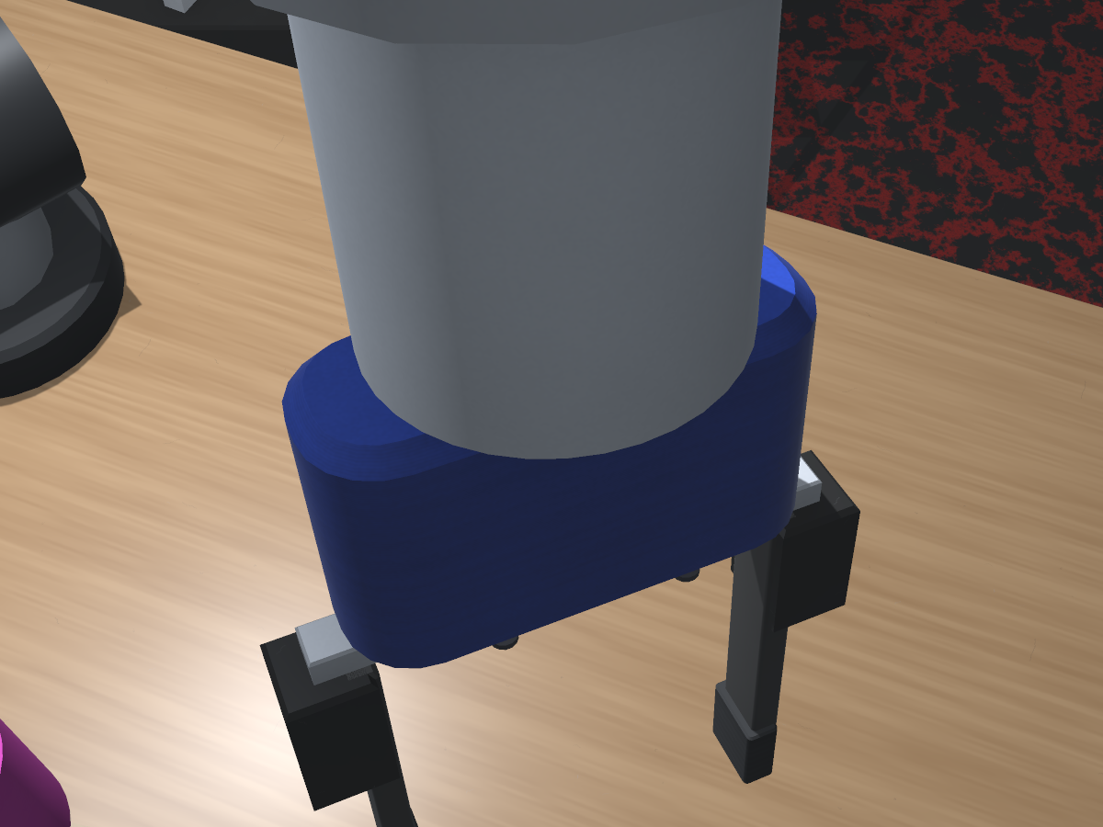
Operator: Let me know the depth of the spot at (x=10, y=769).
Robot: 495 mm
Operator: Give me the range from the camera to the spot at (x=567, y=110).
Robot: 143 mm
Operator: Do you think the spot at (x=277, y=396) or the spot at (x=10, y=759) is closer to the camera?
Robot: The spot at (x=10, y=759)
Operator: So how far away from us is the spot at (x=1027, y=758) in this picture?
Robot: 589 mm
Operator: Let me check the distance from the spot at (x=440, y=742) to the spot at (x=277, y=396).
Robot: 198 mm
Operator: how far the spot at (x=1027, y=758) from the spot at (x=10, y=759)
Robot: 417 mm
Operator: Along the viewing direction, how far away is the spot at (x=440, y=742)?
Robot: 586 mm
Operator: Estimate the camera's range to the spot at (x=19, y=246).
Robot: 642 mm
